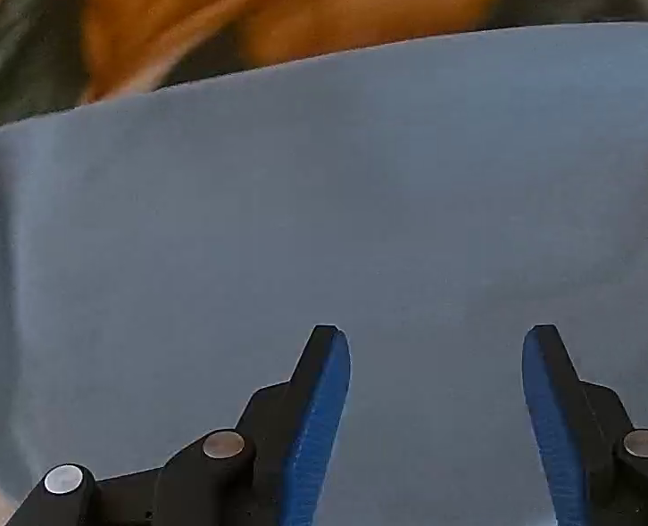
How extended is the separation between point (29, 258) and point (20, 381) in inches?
2.39

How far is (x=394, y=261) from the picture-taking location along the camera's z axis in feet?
0.580

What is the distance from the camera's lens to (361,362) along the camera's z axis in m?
0.177

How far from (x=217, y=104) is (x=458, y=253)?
0.114 m

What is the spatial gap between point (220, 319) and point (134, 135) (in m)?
0.093

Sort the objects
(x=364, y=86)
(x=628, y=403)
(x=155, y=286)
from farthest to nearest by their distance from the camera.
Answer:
(x=155, y=286), (x=364, y=86), (x=628, y=403)

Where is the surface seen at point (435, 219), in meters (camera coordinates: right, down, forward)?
(0.035, -0.014, 0.173)

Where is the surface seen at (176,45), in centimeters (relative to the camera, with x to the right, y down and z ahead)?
(-7.5, -10.1, 24.5)

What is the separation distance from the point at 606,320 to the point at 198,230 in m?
0.149

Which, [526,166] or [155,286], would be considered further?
[155,286]

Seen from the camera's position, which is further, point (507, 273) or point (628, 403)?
point (507, 273)

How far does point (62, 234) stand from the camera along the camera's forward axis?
239 millimetres

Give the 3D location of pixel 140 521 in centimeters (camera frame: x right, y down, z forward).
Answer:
(-3.0, 4.0, 7.5)

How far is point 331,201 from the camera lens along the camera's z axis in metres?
0.187

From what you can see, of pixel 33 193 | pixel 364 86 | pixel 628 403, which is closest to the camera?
pixel 628 403

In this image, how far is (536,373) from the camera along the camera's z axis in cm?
10.2

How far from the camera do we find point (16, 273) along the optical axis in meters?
0.249

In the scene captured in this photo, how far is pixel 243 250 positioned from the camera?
20.0 centimetres

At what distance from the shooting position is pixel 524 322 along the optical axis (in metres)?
0.158

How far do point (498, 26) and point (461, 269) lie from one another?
0.309ft

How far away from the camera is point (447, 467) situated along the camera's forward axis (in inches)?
6.27

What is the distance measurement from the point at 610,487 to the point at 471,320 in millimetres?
99
